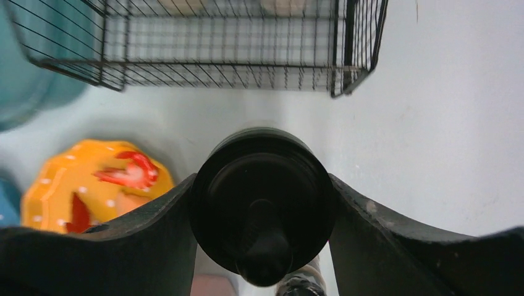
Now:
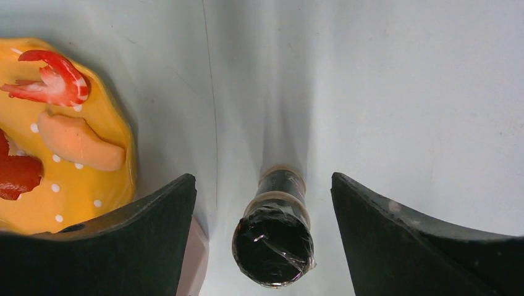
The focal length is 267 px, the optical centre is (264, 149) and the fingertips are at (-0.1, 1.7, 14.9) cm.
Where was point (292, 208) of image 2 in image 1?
[314, 277]
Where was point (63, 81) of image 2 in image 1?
[141, 171]
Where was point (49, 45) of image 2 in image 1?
[133, 145]
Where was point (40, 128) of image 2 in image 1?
[116, 204]
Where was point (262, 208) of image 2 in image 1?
[295, 278]
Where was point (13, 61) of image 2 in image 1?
[106, 156]
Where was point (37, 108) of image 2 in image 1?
[115, 189]
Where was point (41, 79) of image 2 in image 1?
[124, 169]
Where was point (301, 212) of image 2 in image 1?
[319, 279]
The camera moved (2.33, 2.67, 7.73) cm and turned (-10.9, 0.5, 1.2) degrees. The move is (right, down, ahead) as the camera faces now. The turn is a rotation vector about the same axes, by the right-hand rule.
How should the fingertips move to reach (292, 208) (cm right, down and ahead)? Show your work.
Same point in image 1: (314, 277)
Lens distortion: small
Without the rotation = (314, 277) rotated by (10.9, -0.5, -1.2) degrees = (310, 218)
Parallax in x = 310 − 292 = 18 px
Pixels from centre = 310 − 264 = 46 px
Depth = (focal length × move right − pixels from centre × move ahead) ÷ parallax = (267 × 2.33 − 46 × 7.73) ÷ 18 = (622.11 − 355.58) ÷ 18 = 266.53 ÷ 18 = 14.8 cm
Right of the camera = (x − centre x) × depth ÷ focal length = (292 − 264) × 14.8 ÷ 267 = 1.6 cm
Down from the camera = (y − centre y) × depth ÷ focal length = (208 − 149) × 14.8 ÷ 267 = 3.3 cm
Offset = (right, down, depth) − fingertips = (1.6, 3.3, 14.8) − (-0.1, 1.7, 14.9) = (1.7, 1.6, -0.1) cm
Between the fingers? yes
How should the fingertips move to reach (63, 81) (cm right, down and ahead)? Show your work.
Same point in image 1: (141, 171)
Lens distortion: small
Without the rotation = (141, 171) rotated by (10.9, -0.5, -1.2) degrees = (138, 123)
Parallax in x = 138 − 63 = 75 px
Pixels from centre = 138 − 264 = -126 px
Depth = (focal length × move right − pixels from centre × move ahead) ÷ parallax = (267 × 2.33 − (-126) × 7.73) ÷ 75 = (622.11 − (-973.98)) ÷ 75 = 1596.09 ÷ 75 = 21.3 cm
Right of the camera ≈ -16.3 cm
Down from the camera ≈ -5.5 cm
Offset = (right, down, depth) − fingertips = (-16.3, -5.5, 21.3) − (-0.1, 1.7, 14.9) = (-16.2, -7.2, 6.4) cm
Between the fingers? no
